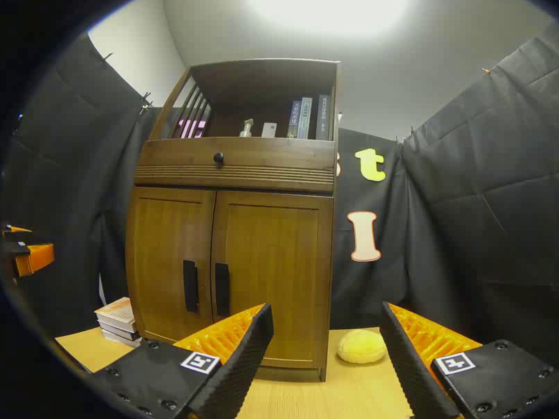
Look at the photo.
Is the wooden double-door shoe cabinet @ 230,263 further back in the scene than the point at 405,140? No.
